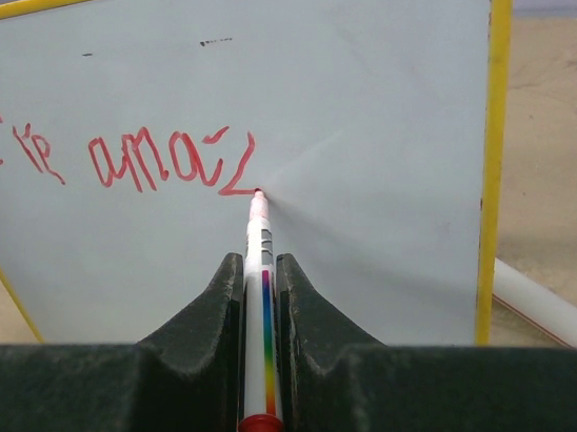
Need depth of the surface at (233, 110) from the camera. I need it in mm.
Answer:
198 mm
Need depth of the surface at (541, 212) from the camera. I need it in mm.
Answer:
363 mm
Need depth of the surface at (20, 274) from the camera. I need it in mm.
Answer:
330 mm
Need depth of the surface at (423, 214) from the camera. I need it in mm.
Answer:
195 mm
Need depth of the surface at (536, 357) from the camera. I need it in mm.
Answer:
34 mm
